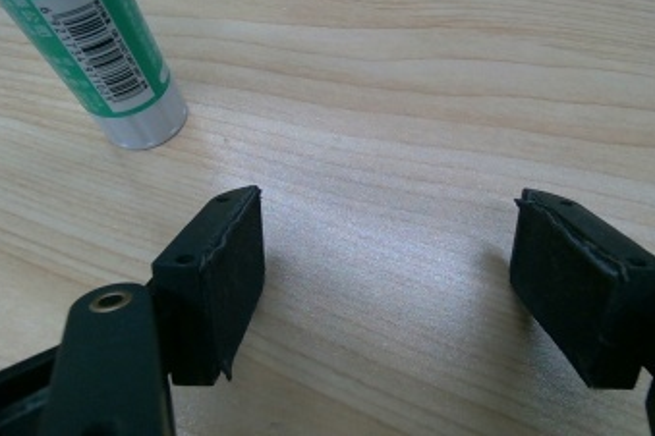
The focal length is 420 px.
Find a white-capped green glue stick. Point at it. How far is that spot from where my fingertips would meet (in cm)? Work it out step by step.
Where the fingertips would meet: pixel (388, 228), depth: about 11.2 cm
White-capped green glue stick: pixel (72, 8), depth: about 8.5 cm
Ahead = object depth - fingertip depth = 8.5 - 11.2 = -2.7 cm
Right of the fingertips: about -6.6 cm
Down from the fingertips: about -4.7 cm
Straight-line distance = sqrt(ahead^2 + right^2 + down^2) = sqrt((-2.7)^2 + (-6.6)^2 + (-4.7)^2) = 8.5 cm
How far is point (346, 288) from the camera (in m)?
0.10
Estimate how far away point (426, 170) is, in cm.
12.1
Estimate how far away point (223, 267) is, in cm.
7.0
